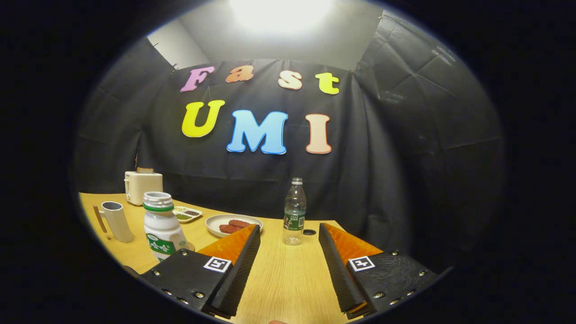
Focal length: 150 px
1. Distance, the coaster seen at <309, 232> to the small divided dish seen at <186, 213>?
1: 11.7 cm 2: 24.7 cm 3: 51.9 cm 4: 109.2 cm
3
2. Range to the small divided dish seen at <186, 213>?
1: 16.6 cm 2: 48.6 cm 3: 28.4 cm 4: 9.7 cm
2
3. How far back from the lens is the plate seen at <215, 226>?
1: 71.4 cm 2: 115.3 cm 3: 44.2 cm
3
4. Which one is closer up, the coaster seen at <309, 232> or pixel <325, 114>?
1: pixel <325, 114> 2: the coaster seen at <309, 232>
2
